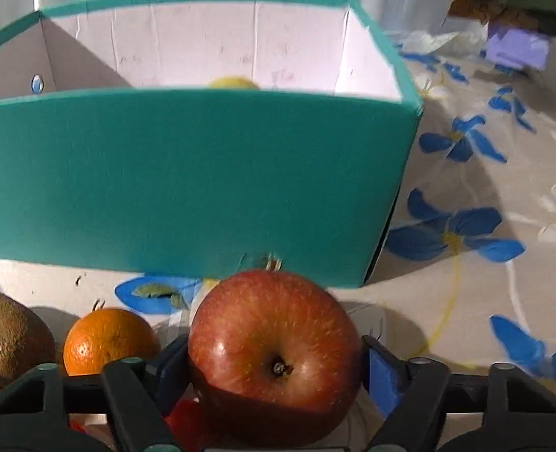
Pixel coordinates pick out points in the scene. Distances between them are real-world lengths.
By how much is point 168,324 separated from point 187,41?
0.802 ft

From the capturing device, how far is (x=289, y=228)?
168mm

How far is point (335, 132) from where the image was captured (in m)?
0.133

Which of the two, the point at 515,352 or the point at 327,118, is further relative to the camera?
the point at 515,352

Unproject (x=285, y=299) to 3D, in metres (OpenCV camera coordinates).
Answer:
(0.002, 0.022, 0.113)

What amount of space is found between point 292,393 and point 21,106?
0.477ft

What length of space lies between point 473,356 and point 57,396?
188mm

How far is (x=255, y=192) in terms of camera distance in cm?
15.4

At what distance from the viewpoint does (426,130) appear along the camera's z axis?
1.086 ft

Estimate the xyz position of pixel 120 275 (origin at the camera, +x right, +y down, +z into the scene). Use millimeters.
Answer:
(-87, 26, 198)

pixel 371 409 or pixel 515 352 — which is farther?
pixel 515 352

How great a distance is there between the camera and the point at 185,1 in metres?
0.275

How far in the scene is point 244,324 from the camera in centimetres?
10.8

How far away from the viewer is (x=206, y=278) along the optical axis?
0.199 meters

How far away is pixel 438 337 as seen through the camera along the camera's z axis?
182 millimetres

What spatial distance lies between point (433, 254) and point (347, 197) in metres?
0.098

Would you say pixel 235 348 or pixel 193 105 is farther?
pixel 193 105

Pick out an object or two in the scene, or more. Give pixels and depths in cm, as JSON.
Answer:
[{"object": "red apple", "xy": [273, 352], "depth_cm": 10.8}]
